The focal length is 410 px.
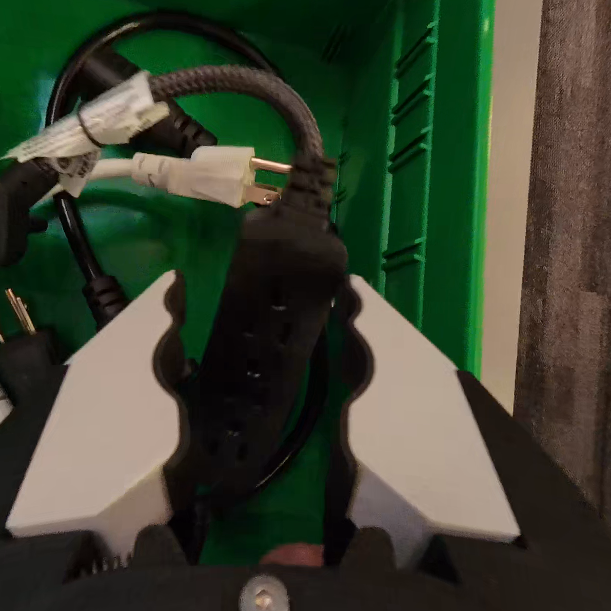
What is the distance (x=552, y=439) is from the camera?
1.219m

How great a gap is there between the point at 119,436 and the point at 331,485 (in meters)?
0.174

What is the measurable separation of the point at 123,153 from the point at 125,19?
0.065m

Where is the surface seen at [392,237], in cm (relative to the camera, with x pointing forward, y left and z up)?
(19.1, -3.7, 3.0)

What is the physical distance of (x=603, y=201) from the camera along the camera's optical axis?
4.440 feet

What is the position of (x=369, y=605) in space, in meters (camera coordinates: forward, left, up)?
(0.049, -0.007, -0.036)

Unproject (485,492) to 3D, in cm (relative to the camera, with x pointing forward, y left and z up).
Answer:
(6.9, -2.8, -3.0)

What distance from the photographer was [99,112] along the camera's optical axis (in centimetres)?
14.0

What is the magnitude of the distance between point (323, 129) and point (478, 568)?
0.769ft

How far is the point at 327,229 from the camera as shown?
0.131 m

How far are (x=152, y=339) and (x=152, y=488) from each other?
0.130 ft

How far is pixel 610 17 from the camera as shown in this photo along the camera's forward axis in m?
1.429

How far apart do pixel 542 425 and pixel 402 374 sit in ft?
4.331

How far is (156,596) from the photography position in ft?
0.155

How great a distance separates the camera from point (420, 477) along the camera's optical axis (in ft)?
0.231

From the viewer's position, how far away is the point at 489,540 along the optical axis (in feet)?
0.206

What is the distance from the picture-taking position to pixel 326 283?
5.16 inches
